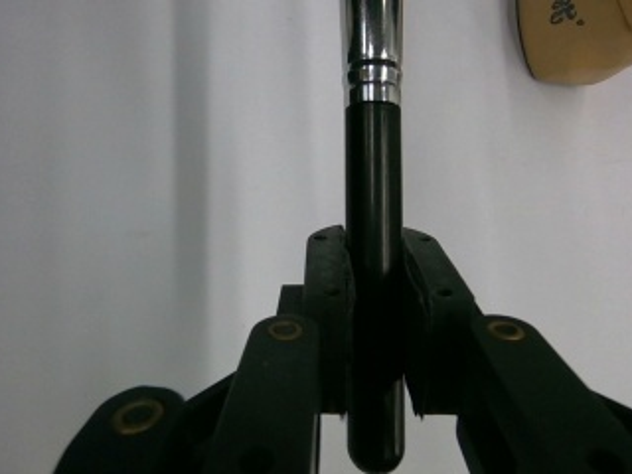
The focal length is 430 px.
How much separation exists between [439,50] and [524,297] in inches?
5.80

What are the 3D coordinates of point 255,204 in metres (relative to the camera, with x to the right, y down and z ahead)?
(-0.026, -0.014, 0.184)

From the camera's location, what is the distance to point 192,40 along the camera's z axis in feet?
0.588

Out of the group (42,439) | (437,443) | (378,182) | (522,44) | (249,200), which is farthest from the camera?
(522,44)

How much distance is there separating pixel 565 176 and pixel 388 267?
0.241 m

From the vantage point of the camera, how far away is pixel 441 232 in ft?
0.727

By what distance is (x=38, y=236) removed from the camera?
15.2 cm

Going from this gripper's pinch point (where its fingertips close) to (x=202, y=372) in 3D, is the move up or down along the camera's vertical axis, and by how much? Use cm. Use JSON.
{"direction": "down", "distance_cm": 4.6}

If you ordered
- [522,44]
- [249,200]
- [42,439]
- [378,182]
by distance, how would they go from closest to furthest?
1. [378,182]
2. [42,439]
3. [249,200]
4. [522,44]

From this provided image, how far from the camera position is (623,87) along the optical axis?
0.302m

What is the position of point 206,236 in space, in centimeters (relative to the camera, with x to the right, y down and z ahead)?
(-4.4, 0.0, 17.4)

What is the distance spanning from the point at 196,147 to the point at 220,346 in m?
0.081

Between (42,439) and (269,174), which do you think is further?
(269,174)

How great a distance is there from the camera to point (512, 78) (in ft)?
0.838

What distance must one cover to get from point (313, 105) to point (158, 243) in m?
0.092

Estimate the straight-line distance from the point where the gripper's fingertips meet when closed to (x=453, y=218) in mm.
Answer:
130

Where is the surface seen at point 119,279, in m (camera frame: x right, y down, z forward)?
(-0.072, 0.016, 0.160)

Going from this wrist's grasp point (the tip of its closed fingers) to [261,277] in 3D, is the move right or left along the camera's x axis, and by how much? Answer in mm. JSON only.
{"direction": "left", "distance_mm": 35}

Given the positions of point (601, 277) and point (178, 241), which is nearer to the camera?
point (178, 241)

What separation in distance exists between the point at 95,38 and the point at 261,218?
0.093m

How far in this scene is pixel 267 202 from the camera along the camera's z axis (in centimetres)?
18.6

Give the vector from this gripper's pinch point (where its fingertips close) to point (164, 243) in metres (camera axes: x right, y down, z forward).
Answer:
(-0.071, -0.004, 0.056)

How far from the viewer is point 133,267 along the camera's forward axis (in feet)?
0.534

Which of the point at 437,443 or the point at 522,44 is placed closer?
the point at 437,443

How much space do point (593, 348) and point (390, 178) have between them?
25.6 centimetres

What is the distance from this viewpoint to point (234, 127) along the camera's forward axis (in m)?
0.183

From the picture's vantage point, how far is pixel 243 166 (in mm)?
183
